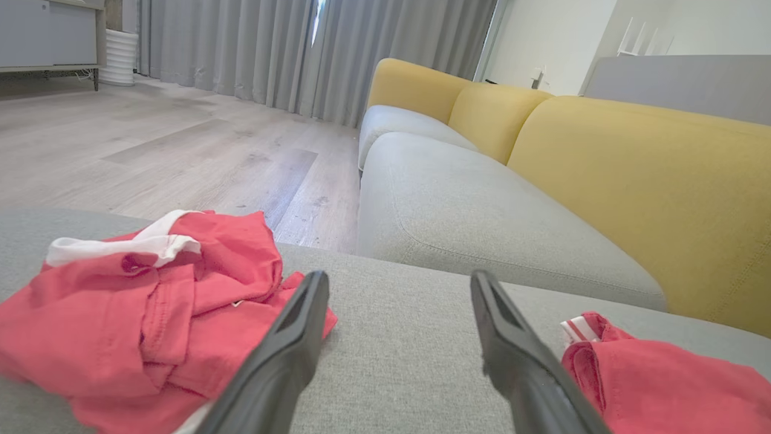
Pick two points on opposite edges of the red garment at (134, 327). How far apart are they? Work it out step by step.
Real span: about 15.0 cm
Edges: (50, 392), (267, 226)
Span in the image = sqrt((267 - 50)^2 + (392 - 226)^2) = 273 px
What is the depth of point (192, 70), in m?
3.154
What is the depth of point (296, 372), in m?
0.077
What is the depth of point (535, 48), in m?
2.226
